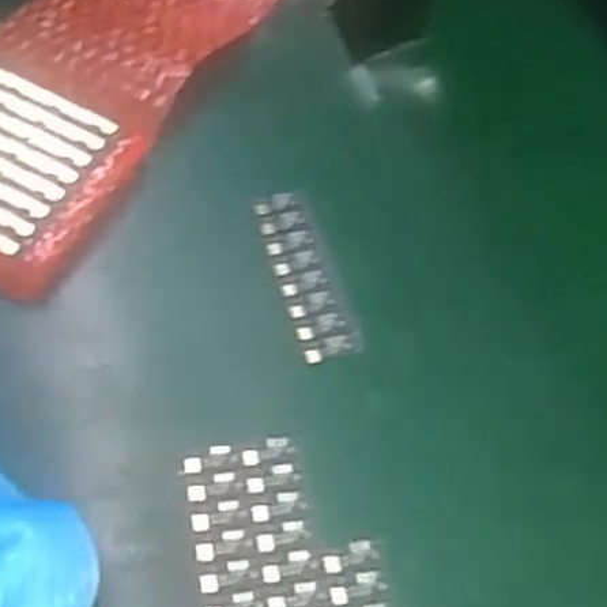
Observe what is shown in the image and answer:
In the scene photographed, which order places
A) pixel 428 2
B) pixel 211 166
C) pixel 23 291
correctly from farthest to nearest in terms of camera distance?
pixel 428 2, pixel 211 166, pixel 23 291

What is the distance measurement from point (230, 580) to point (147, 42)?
28.6 cm

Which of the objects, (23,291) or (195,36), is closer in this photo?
(23,291)

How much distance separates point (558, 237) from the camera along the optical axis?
50.6 cm

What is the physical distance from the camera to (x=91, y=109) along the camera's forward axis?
48.8 centimetres

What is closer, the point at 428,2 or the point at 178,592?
the point at 178,592

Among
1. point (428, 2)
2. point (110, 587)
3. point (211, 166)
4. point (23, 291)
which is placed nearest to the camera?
point (110, 587)

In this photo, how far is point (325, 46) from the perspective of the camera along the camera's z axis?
1.780ft

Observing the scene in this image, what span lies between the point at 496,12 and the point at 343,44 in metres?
0.11

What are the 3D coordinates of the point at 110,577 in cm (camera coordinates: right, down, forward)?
(-7.7, 10.7, 39.0)

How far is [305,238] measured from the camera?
1.565ft

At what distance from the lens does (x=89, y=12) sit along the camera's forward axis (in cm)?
53.4

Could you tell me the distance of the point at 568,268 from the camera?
49.7 centimetres

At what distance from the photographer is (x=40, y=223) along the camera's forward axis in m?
0.44

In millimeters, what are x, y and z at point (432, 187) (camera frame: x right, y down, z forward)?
(68, -62, 506)

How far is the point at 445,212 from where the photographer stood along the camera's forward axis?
500 mm

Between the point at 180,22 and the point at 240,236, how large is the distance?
14.6 cm

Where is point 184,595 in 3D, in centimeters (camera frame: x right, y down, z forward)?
(-4.7, 11.3, 38.9)

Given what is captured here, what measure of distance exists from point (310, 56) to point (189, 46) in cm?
7.2

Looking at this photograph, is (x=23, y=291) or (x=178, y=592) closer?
(x=178, y=592)

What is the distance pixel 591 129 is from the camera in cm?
54.0

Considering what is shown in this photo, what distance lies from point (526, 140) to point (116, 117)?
226 mm

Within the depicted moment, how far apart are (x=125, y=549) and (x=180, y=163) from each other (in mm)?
196
